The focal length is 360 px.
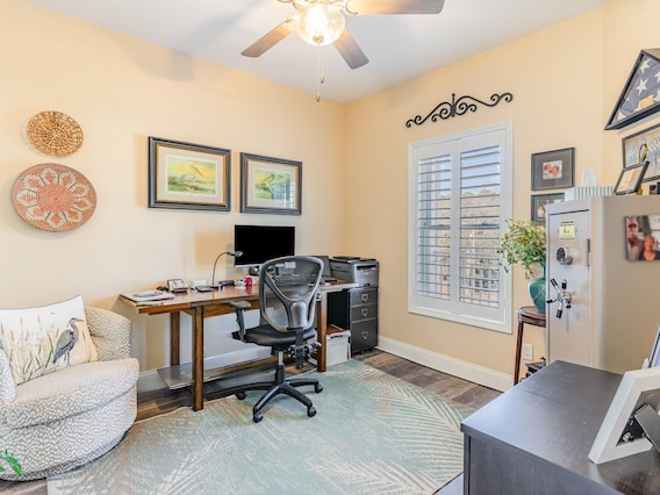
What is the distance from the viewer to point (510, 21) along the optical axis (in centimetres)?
262

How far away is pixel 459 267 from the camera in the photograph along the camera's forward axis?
3299 mm

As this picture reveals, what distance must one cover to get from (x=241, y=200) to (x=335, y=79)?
155 centimetres

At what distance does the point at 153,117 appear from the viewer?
303cm

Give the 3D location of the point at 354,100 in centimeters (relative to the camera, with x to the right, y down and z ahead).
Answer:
(30, -172, 425)

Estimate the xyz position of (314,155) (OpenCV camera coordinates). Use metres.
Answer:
(-0.17, -1.05, 4.11)

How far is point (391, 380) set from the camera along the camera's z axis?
3.15m

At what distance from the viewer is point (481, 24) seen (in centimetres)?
267

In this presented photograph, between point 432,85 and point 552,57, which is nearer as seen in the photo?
point 552,57

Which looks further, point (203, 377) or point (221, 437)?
point (203, 377)

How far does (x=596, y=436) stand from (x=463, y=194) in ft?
8.62

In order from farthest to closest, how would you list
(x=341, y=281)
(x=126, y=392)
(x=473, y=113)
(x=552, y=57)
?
1. (x=341, y=281)
2. (x=473, y=113)
3. (x=552, y=57)
4. (x=126, y=392)

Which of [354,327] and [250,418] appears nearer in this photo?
[250,418]

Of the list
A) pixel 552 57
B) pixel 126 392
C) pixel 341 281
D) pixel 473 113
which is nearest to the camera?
pixel 126 392

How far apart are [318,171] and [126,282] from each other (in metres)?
2.27

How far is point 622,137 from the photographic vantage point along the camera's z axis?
220cm

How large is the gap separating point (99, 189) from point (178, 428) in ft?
6.04

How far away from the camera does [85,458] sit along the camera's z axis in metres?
1.97

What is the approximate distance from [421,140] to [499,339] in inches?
78.2

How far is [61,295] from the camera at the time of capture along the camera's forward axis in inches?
104

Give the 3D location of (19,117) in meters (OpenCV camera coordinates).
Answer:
(-2.11, -0.88, 2.48)

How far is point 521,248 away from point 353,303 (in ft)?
6.04

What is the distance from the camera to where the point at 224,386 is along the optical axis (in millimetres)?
3043
